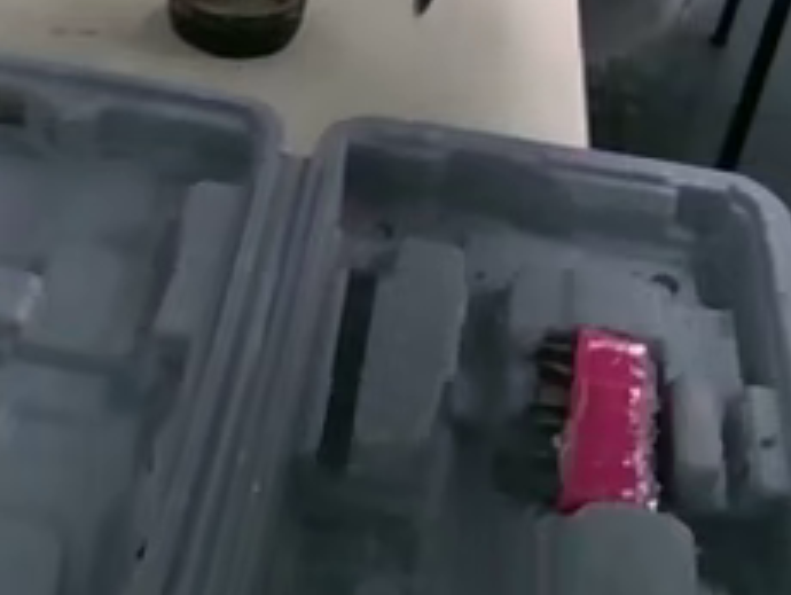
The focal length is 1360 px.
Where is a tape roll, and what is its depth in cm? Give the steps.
Pixel: (232, 5)
Edge pixels: (166, 3), (307, 3)
Size in pixels = 307 - 166 = 141 px
Physical size: about 4.1 cm
Depth = focal length * physical size / size in pixels = 1360 * 4.1 / 141 = 39.5 cm
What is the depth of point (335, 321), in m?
0.296
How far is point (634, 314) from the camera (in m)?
0.305
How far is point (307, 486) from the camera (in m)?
0.262
